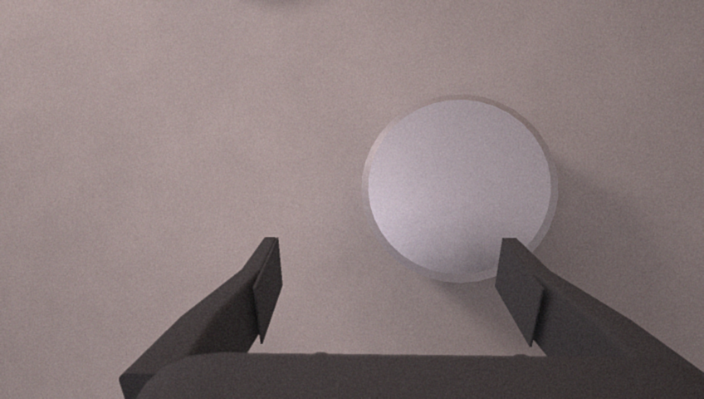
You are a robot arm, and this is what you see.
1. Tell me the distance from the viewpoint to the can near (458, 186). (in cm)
~16.1 cm.
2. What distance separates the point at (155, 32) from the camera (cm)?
~24.8 cm.
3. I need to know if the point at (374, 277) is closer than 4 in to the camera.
No.
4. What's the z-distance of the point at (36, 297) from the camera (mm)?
~247 mm.
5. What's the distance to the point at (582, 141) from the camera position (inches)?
~7.2 in.
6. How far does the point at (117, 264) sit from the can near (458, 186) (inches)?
~8.5 in.
